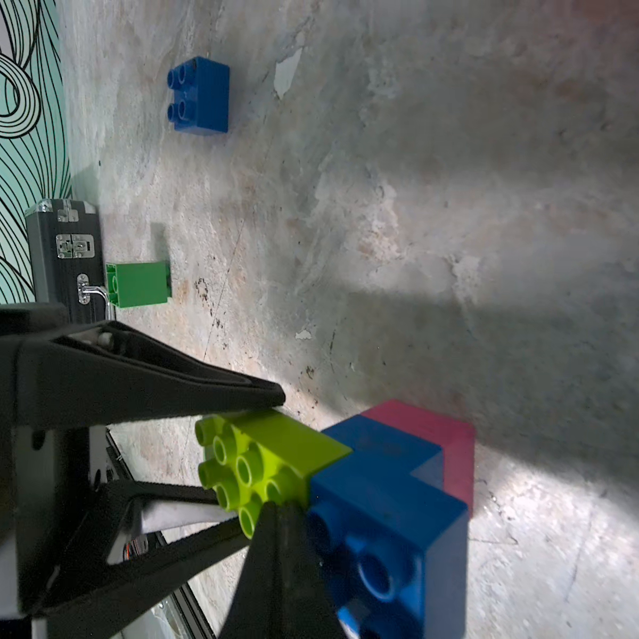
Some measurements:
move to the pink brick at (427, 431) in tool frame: right by 0.05 m, up by 0.01 m, forward by 0.02 m
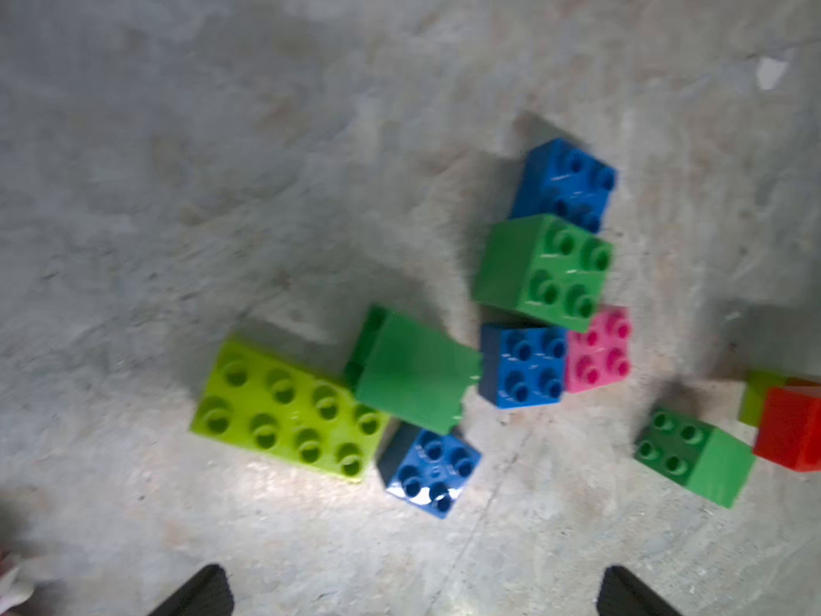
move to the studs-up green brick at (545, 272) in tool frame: right by 0.05 m, up by 0.05 m, forward by 0.07 m
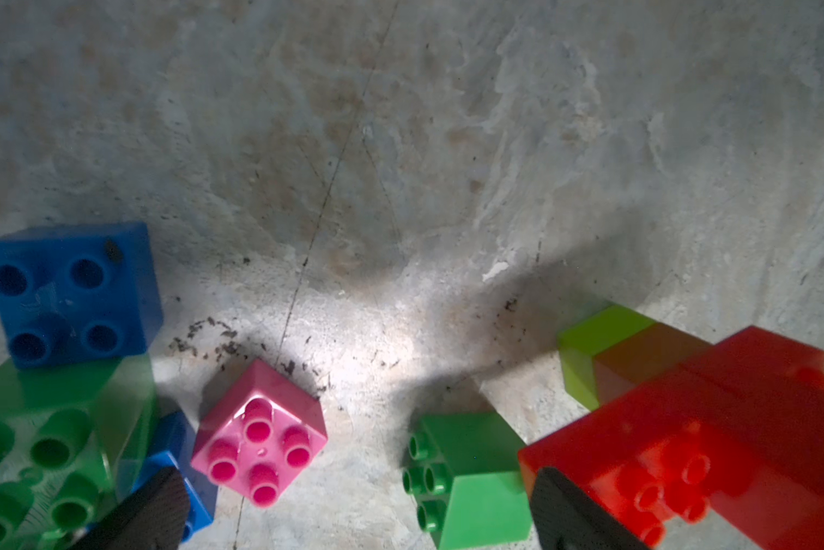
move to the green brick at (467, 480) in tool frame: right by 0.04 m, down by 0.03 m, forward by 0.02 m
